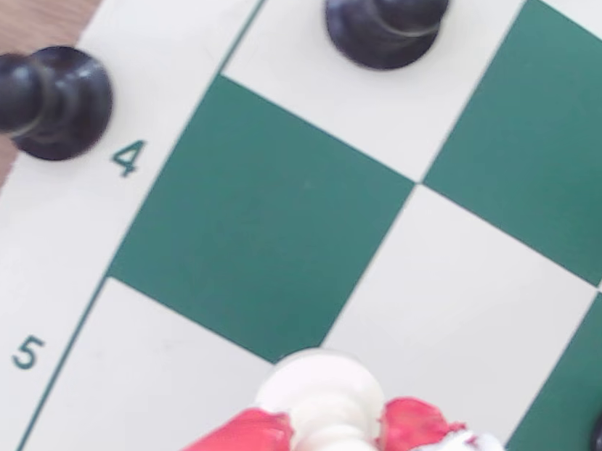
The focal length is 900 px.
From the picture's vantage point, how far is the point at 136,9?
0.457 ft

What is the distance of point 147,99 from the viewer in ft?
0.46

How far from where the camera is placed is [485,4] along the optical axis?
0.461ft

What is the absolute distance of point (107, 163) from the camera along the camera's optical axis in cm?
14.2

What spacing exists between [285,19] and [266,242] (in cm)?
3.6

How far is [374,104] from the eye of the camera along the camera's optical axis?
5.59 inches

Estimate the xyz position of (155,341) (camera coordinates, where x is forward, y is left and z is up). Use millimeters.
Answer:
(145, 24, -19)

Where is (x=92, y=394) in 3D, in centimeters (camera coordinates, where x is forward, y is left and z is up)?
(14.6, 3.5, -2.9)

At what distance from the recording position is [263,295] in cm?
14.5

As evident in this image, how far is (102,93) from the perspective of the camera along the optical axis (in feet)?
0.45

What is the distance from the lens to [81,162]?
0.465 ft

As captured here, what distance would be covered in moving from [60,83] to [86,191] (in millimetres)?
21

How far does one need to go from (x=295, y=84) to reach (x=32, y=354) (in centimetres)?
6.3

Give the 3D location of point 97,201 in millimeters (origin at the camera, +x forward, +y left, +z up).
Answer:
(143, 33, 4)

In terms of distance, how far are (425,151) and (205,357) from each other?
49 mm

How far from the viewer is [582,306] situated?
0.15 metres

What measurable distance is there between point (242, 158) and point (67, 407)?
0.05 metres

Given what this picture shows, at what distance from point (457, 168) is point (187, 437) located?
0.06m
